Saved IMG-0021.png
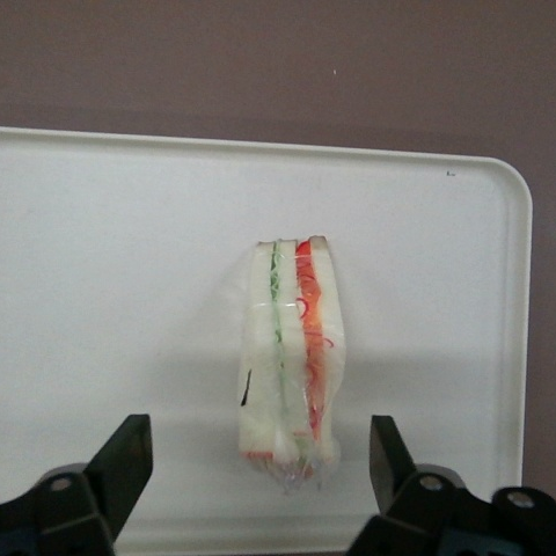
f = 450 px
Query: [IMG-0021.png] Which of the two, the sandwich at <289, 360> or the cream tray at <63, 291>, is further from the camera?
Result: Looks like the cream tray.
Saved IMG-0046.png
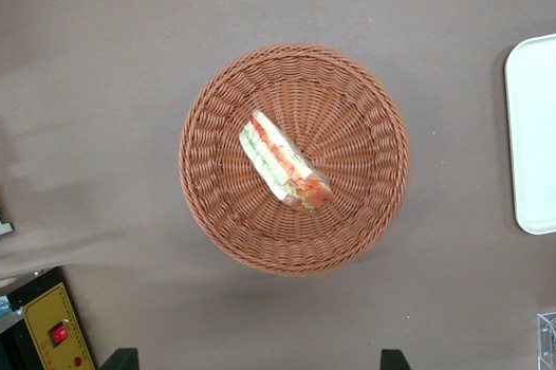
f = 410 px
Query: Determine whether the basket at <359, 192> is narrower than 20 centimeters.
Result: no
